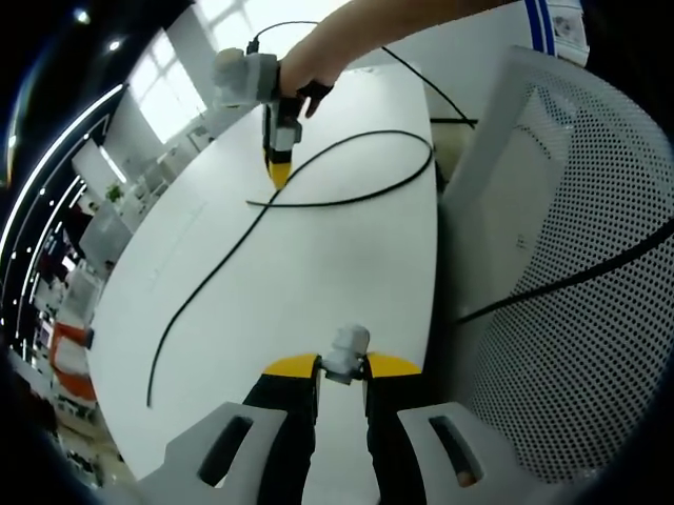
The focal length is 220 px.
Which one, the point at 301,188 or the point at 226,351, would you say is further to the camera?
the point at 301,188

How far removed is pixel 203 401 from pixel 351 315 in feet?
0.772

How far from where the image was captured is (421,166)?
34.2cm

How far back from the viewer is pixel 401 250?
261 mm

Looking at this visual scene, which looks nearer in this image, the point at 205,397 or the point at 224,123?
the point at 205,397

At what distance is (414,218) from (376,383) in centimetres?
24.3

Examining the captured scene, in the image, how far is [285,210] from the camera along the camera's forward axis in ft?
1.223

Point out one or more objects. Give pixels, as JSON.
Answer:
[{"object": "small grey cable gland", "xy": [348, 348]}]

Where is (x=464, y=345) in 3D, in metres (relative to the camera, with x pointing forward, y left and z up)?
(0.176, -0.118, -0.087)

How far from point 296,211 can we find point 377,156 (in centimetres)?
18.8

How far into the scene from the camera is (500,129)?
156 millimetres

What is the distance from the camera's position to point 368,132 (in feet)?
1.506

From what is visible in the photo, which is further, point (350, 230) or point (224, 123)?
point (224, 123)

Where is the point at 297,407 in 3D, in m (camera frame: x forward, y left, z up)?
(0.063, 0.015, -0.053)

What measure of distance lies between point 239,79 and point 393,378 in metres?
0.266

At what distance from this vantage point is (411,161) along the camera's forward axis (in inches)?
14.09

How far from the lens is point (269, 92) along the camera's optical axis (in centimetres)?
17.8

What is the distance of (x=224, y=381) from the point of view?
22.1cm
